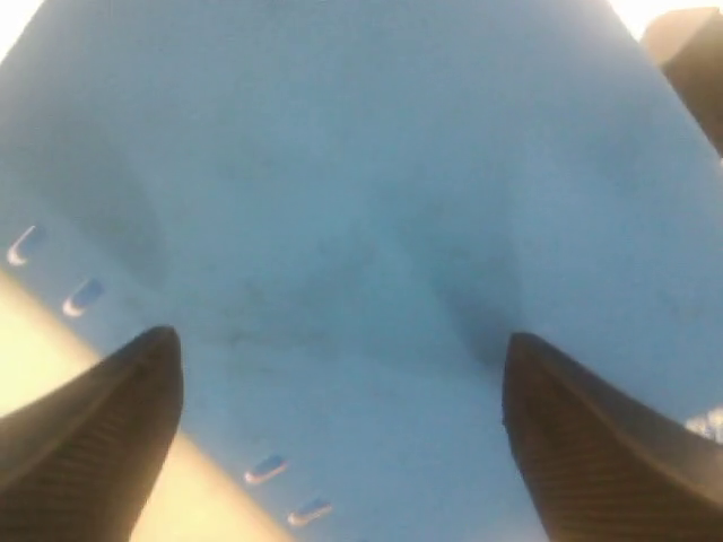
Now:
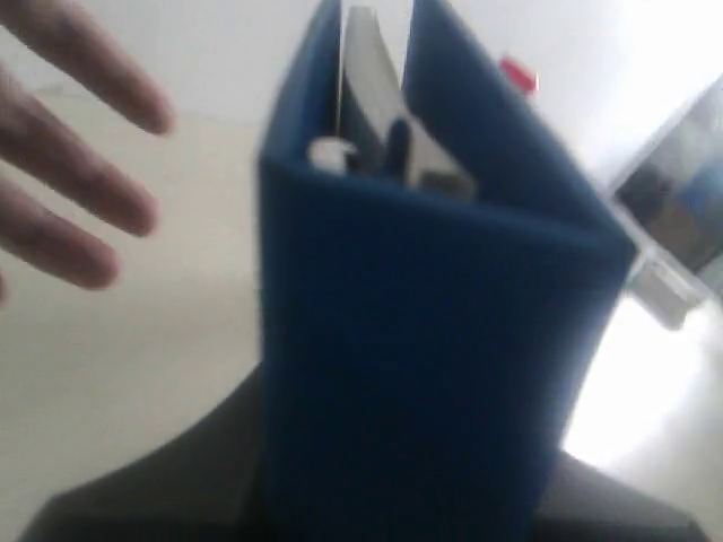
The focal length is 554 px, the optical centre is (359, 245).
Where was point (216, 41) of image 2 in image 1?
out of view
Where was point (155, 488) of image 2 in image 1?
on the gripper
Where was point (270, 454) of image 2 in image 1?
on the gripper
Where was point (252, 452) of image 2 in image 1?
on the gripper
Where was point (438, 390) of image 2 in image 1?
moved
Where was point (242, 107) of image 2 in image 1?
out of view
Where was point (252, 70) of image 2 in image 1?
out of view
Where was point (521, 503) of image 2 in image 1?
on the gripper
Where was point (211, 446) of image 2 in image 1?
on the gripper
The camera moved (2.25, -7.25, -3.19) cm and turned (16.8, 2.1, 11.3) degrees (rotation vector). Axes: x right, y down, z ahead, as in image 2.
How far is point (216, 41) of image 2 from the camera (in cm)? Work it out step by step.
In image 1: out of view, so can't triangulate
Depth ~ 53.6 cm
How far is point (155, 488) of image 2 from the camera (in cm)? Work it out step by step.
In image 1: it moves with the camera, so can't triangulate
Depth ~ 5.9 cm
